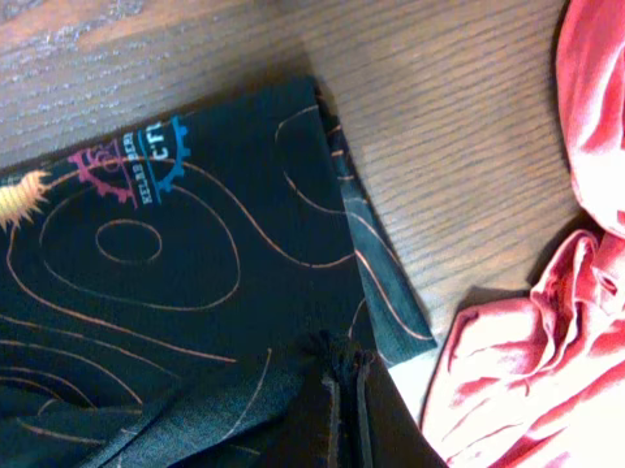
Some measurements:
(1) I'm wondering how far the surface at [238, 107] is from the surface at [93, 221]. Answer in cm.
Solution: ~7.4 centimeters.
(2) I'm wondering how far the surface at [194, 252] is from the surface at [561, 420]. Answer in cm.
Solution: ~24.0 centimeters.
(3) I'm wondering how far the surface at [535, 232] is from the surface at [561, 447]. Answer in cm.
Solution: ~16.4 centimeters.
(4) the depth at the surface at [238, 107] (cm)?
Solution: ~16.3 centimeters.
(5) At what distance from the camera does the surface at [561, 420] appear (cm)?
Solution: ~24.9 centimeters.
